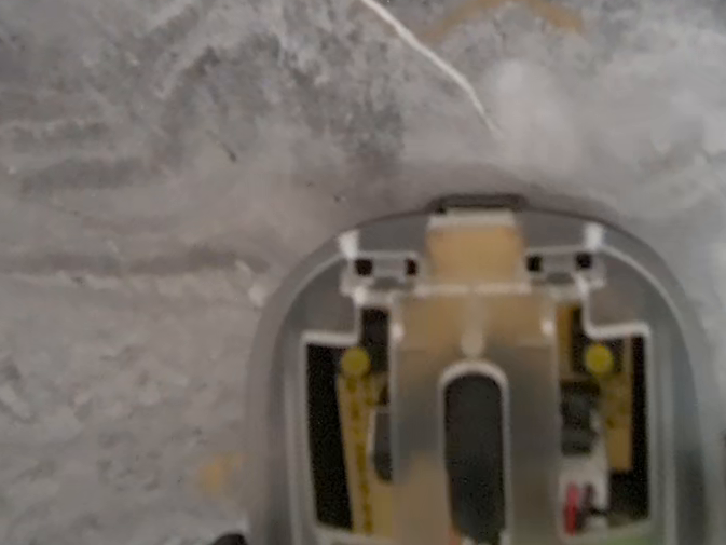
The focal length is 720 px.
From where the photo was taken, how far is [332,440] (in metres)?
0.092

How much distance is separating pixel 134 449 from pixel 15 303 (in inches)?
0.96

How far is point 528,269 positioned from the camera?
0.082m

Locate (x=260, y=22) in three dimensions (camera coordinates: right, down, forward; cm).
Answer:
(-1.2, -2.8, 8.8)

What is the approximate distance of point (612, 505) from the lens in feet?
0.282

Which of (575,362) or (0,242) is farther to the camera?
(0,242)

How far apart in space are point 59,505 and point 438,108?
0.258ft

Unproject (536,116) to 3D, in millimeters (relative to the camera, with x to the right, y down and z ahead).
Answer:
(21, -17, 84)

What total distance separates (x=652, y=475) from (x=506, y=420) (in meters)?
0.020

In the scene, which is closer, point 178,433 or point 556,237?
point 556,237

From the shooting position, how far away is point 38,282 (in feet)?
0.358

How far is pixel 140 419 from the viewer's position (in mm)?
114

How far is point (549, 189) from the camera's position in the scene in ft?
0.285

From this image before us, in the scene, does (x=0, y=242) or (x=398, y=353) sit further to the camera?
(x=0, y=242)

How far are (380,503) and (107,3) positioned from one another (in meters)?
0.063

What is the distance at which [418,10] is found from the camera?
0.082m

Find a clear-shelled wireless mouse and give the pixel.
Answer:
(481, 381)

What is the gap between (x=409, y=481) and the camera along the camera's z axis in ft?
0.289
